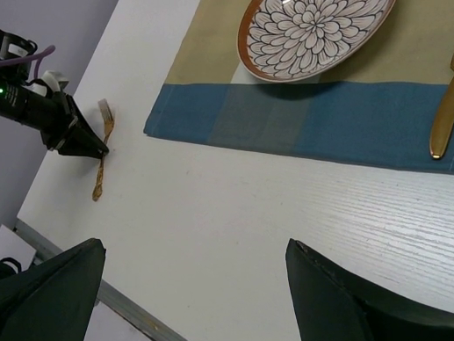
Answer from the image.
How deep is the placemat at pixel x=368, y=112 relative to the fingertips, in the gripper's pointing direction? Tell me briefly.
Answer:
Estimated 24.1 centimetres.
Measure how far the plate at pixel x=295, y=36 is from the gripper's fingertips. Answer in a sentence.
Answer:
The fingertips are 42.1 centimetres from the plate.
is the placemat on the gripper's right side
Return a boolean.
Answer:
true
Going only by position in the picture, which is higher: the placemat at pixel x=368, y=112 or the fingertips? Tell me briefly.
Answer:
The placemat at pixel x=368, y=112 is higher in the picture.
